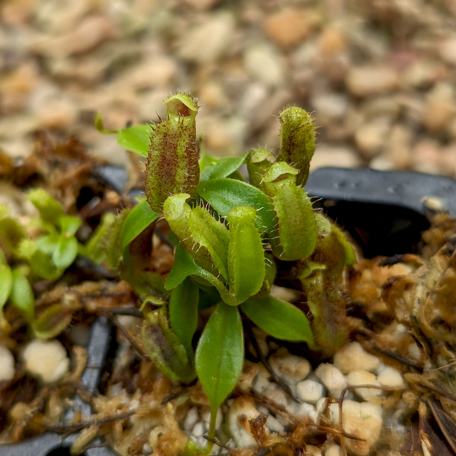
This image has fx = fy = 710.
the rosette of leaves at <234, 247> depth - 3.0 inches.
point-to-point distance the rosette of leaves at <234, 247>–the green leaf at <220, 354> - 0.6 inches.
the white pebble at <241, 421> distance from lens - 3.4 inches.
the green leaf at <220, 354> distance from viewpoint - 3.2 inches.
